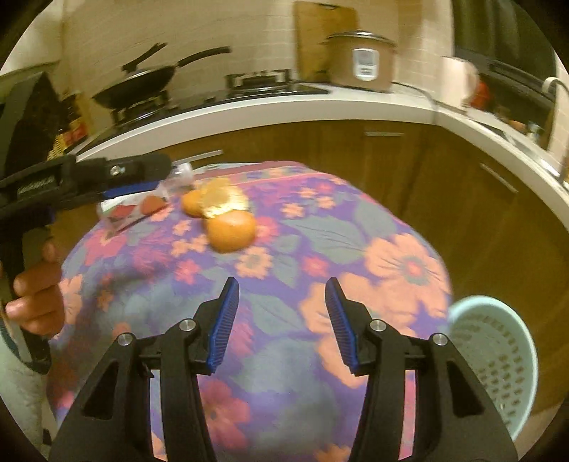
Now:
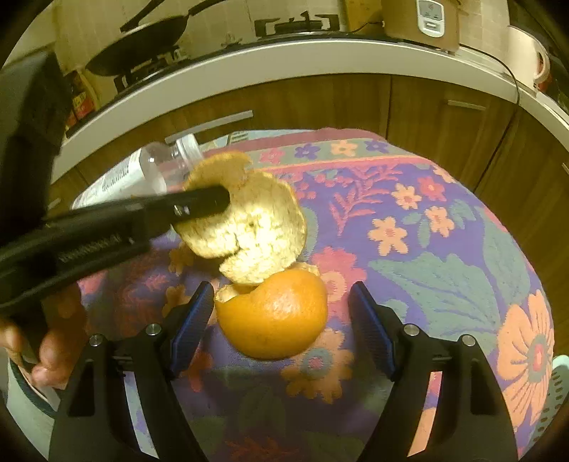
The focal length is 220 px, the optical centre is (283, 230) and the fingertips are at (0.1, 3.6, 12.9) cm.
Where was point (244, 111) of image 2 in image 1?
[216, 150]
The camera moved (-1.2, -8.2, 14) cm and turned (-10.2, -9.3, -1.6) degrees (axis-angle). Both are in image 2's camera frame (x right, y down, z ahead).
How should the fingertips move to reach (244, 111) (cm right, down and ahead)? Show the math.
In image 1: (216, 150)
Lens distortion: too large to triangulate
Estimated depth ≈ 28.1 cm
Right of the camera ≈ -5.7 cm
Down from the camera ≈ -17.3 cm
Offset = (right, down, depth) - fingertips = (-5.7, -17.3, 28.1) - (0.1, 3.6, 12.9) = (-5.8, -20.9, 15.2) cm
Between the fingers? no
